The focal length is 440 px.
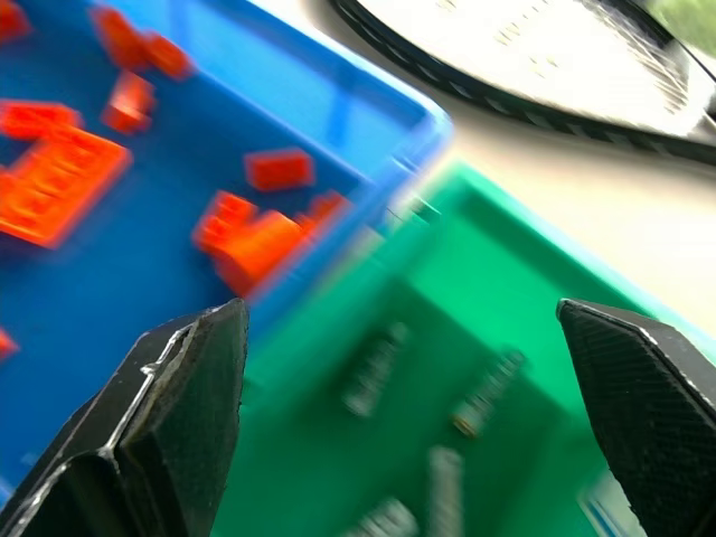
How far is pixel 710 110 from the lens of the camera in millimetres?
352

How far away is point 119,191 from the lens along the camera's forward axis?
223 mm

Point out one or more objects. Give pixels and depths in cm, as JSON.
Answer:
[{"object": "green bin", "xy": [374, 367], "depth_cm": 20.1}]

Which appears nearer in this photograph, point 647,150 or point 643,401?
point 643,401

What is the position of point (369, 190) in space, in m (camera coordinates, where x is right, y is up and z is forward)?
(0.007, 0.033, 0.181)

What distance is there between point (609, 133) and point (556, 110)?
44 millimetres

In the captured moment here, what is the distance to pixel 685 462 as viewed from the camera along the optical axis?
0.201 ft

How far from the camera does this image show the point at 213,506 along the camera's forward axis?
7.2cm

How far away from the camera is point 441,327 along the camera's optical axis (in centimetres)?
21.0

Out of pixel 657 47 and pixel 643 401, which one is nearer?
pixel 643 401

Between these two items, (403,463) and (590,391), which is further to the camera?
(403,463)

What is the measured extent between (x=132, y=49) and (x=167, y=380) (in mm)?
263

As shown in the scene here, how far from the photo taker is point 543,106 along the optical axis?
298 mm

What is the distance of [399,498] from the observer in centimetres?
17.7

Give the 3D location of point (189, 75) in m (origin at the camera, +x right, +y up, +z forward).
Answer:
(-0.101, 0.121, 0.269)

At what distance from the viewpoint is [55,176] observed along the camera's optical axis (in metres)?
0.207

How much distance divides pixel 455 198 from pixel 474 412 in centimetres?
9.2

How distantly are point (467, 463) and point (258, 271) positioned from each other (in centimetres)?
12.0
